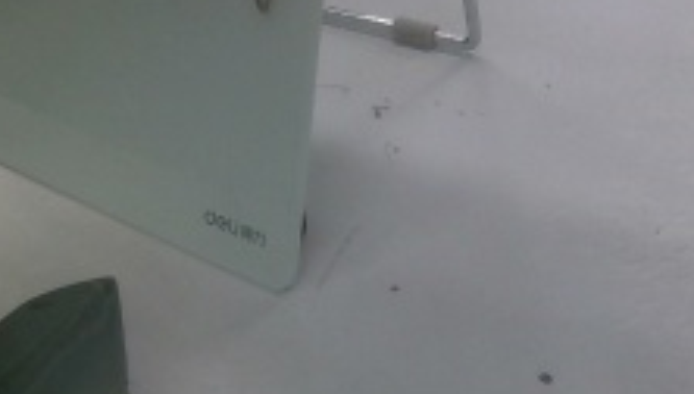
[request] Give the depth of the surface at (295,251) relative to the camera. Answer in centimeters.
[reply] 17.6 centimeters
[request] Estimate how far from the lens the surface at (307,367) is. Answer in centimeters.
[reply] 16.3 centimeters
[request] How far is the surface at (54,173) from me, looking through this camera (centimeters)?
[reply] 22.8 centimeters
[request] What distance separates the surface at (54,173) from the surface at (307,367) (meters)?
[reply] 0.119 meters
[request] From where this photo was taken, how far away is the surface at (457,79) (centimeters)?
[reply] 26.6 centimeters
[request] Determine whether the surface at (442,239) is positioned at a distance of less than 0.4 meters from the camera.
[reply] yep
